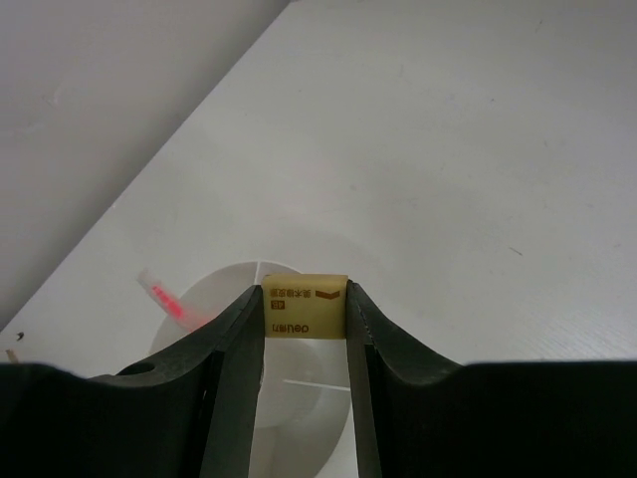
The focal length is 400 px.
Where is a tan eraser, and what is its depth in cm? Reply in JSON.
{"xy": [304, 312], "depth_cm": 14.1}
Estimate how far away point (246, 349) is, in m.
0.106
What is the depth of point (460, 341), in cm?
29.4
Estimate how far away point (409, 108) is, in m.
0.386
